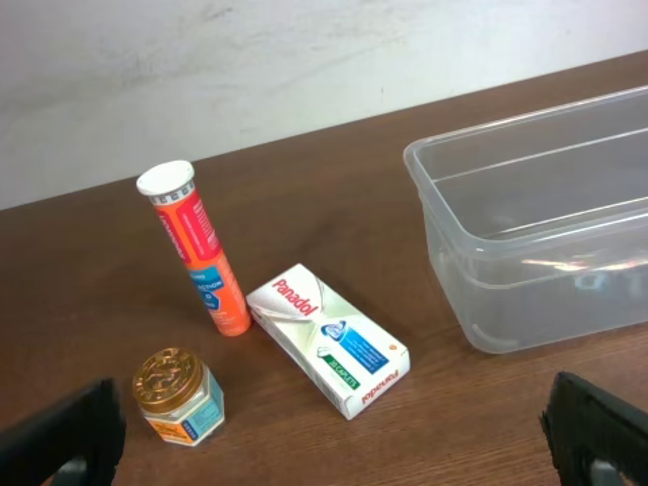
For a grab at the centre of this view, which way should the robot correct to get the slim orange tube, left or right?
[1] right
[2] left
[2]
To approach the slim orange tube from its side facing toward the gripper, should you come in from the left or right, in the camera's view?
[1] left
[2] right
[2]
